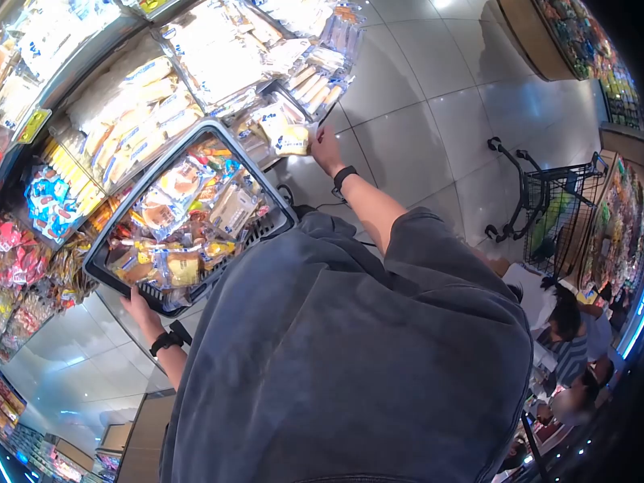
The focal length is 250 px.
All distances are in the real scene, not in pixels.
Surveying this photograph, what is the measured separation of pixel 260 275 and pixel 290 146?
43.7 centimetres

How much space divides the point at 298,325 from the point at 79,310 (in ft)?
6.835

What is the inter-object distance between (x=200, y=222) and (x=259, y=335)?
38.1 cm

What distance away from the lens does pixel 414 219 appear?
337mm

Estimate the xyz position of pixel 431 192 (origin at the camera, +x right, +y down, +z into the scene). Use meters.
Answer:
(0.728, -0.315, 1.507)

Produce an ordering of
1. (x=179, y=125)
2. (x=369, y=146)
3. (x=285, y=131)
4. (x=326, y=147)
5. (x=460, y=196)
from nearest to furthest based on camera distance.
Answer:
1. (x=179, y=125)
2. (x=326, y=147)
3. (x=285, y=131)
4. (x=369, y=146)
5. (x=460, y=196)

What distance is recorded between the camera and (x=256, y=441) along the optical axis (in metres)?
0.155

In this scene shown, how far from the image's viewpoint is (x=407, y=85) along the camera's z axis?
1307 millimetres

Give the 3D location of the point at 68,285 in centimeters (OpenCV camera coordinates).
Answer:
(-92.9, 17.0, 54.1)

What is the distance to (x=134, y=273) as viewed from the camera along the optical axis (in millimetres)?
501

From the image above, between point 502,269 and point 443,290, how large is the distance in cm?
141.8

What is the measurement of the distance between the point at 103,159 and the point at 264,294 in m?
0.468

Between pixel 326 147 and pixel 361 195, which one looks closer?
pixel 361 195

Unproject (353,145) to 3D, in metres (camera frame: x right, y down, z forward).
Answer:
(0.196, -0.562, 1.388)

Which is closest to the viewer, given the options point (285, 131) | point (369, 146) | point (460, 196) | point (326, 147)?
point (326, 147)

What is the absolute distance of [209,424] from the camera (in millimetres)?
178

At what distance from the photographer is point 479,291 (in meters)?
0.170

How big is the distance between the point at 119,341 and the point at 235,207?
183.5 cm

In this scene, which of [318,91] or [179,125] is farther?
[318,91]

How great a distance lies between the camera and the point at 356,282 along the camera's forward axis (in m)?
0.305

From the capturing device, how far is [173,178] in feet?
1.459

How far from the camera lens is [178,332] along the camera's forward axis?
18.56 inches

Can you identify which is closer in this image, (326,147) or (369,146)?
(326,147)
